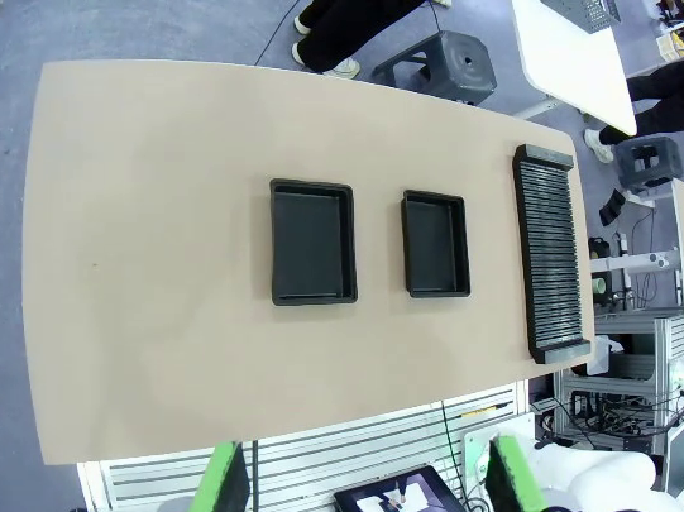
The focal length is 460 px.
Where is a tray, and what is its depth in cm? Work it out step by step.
Position in the image: (311, 214)
Edges: (274, 242), (353, 241)
Span in pixels = sqrt((353 - 274)^2 + (242 - 241)^2) = 79 px
Real span: about 12.8 cm
Depth = focal length * real span / span in pixels = 460 * 12.8 / 79 = 74.5 cm
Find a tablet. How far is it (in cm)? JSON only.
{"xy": [390, 511], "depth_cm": 85.1}
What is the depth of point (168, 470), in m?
0.720
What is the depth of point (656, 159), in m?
2.570
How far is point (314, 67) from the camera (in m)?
1.606
